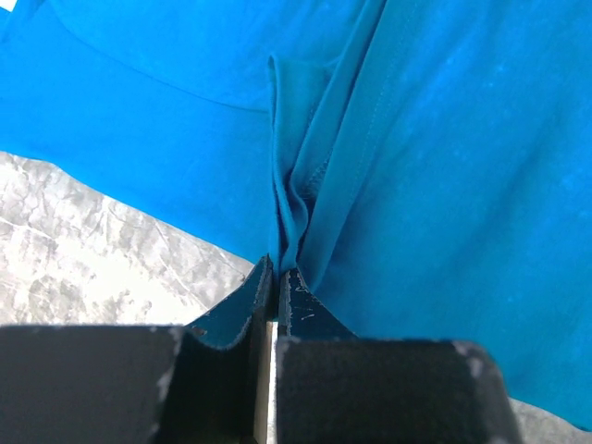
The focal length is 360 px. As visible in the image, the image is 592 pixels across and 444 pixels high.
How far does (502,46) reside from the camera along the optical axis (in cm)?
16.6

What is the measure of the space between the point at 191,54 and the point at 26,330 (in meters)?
0.194

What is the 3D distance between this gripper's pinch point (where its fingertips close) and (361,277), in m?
0.048

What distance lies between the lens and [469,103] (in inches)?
6.62

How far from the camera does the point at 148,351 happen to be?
0.032 meters

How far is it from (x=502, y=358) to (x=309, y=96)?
0.510 feet

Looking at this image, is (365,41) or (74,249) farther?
(74,249)

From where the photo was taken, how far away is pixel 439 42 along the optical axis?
0.170m

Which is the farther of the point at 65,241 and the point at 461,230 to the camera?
the point at 65,241

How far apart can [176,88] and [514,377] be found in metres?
0.224

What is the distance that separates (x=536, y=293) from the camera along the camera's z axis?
16.3 centimetres

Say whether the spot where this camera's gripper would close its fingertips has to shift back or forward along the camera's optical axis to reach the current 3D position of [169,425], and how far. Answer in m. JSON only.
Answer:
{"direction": "back", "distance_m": 0.115}

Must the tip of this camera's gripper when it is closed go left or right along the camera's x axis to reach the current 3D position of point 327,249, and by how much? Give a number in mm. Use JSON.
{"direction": "right", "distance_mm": 22}

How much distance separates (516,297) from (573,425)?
5.9 cm

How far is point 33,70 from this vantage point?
22.0cm

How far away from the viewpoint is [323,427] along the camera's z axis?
0.094 ft

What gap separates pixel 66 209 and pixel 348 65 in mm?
185

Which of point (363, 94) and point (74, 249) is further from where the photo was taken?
point (74, 249)

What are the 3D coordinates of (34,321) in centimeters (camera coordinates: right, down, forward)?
(-16.0, 6.0, 22.0)

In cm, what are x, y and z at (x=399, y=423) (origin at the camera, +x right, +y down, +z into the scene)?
(0.8, 1.6, 2.9)

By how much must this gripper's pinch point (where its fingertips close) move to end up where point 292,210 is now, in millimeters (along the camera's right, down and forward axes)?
(5, -24, 17)

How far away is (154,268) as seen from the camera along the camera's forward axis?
0.205 meters

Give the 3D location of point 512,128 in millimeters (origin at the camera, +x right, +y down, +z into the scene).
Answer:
(101, -44, 165)

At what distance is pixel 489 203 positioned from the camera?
6.60 inches

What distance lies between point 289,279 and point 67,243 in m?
0.170
